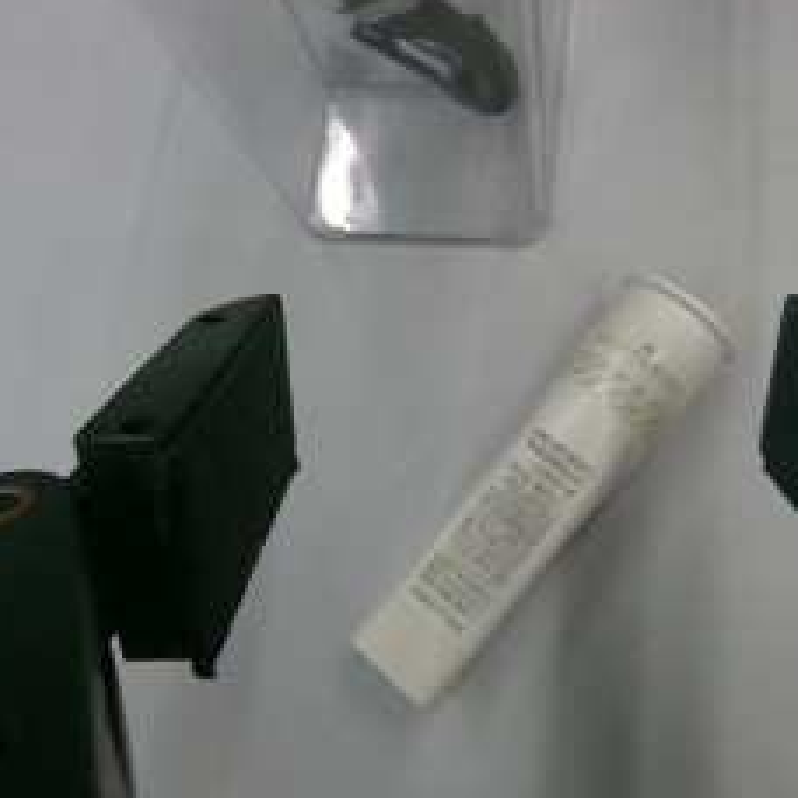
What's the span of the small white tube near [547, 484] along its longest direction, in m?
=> 0.089 meters
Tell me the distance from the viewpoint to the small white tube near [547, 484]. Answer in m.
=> 0.139 meters
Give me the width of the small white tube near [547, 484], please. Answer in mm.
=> 20 millimeters
